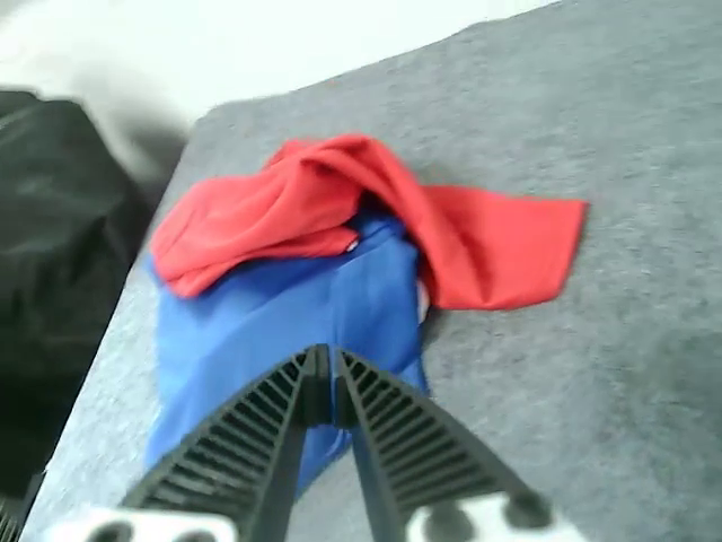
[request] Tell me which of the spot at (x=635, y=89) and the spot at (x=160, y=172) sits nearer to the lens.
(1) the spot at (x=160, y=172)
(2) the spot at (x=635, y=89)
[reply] 2
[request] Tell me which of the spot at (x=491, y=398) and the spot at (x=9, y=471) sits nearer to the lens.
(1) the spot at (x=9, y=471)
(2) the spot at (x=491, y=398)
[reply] 2
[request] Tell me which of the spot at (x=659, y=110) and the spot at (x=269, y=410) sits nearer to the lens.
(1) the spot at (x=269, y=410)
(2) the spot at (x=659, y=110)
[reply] 1
